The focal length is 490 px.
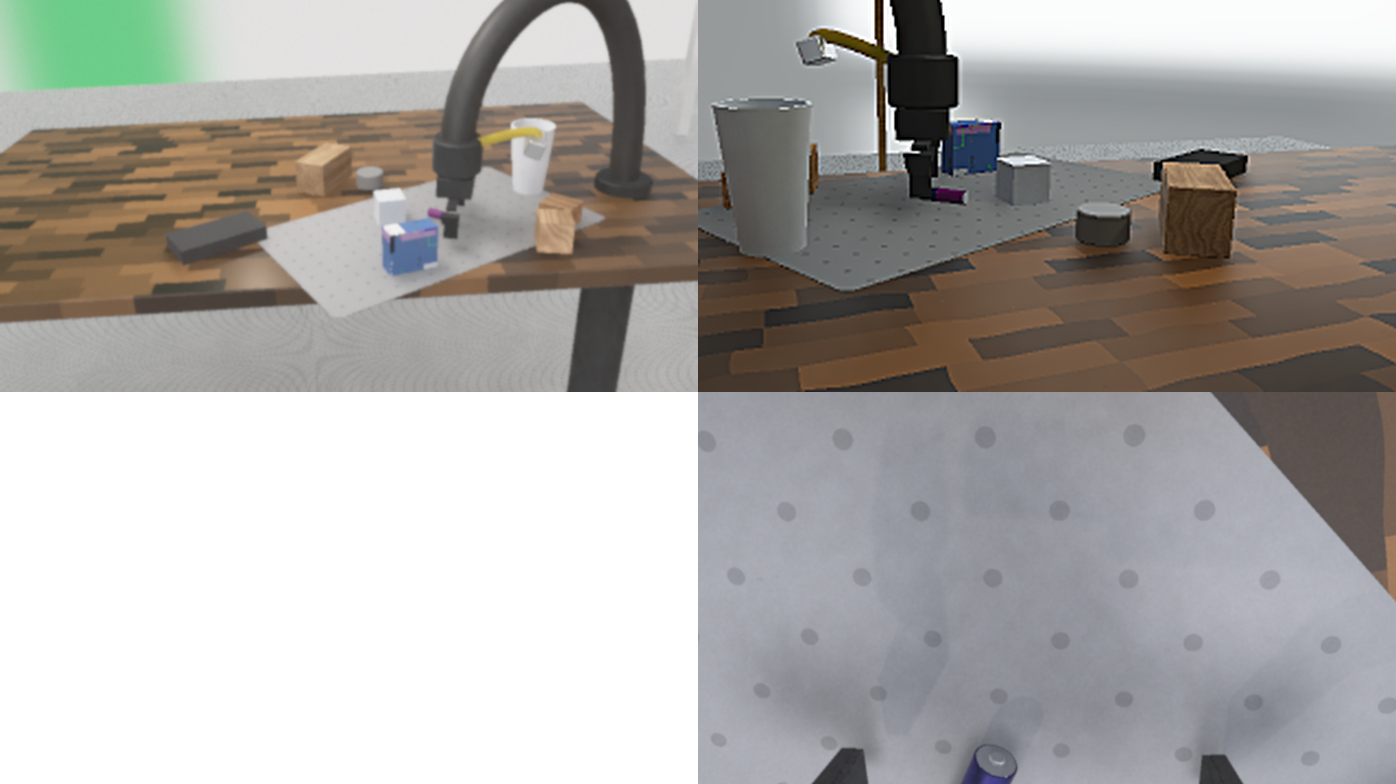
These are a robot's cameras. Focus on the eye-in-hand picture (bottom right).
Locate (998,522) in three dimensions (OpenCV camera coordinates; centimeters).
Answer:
(-1.3, -1.8, 13.4)

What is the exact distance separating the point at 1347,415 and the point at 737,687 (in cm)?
19.2

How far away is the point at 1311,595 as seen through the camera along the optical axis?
134mm

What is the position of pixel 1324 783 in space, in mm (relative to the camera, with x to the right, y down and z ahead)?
(87, 61, 153)

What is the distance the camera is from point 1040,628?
14.3cm

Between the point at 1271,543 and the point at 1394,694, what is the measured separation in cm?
6.0

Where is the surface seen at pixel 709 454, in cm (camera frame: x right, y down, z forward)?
(-9.2, -3.6, 13.4)

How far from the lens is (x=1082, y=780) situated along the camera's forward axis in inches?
6.26

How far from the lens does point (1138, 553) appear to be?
13.4 centimetres

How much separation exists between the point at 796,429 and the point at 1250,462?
0.119 meters

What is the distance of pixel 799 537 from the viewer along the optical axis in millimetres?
139

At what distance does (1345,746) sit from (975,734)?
0.371ft

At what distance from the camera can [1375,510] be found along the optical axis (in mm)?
127

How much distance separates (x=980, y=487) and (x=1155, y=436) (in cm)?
4.7

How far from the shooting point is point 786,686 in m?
0.155

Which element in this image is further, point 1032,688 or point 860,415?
point 1032,688

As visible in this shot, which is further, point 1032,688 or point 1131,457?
point 1032,688

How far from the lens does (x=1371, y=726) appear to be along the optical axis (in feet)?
0.477

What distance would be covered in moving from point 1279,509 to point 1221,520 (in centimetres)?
1.5

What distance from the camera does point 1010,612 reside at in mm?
142
